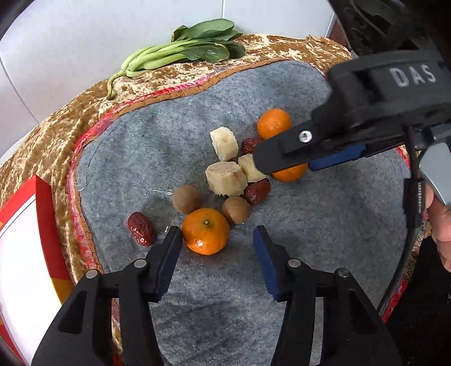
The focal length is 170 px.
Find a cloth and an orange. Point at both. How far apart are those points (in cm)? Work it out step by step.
Cloth: at (340, 216), depth ≈ 12.5 cm
Orange: at (205, 230), depth ≈ 11.0 cm
Offset in the image plane ≈ 11.8 cm
Depth offset = 12.5 - 11.0 = 1.5 cm
Straight-line distance = √(offset in the image plane² + depth offset²) = √(11.8² + 1.5²) = 11.9 cm
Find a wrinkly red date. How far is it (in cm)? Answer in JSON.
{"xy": [141, 228], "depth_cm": 11.6}
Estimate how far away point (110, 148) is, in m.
0.140
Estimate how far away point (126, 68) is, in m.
0.200
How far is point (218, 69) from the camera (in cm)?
20.9
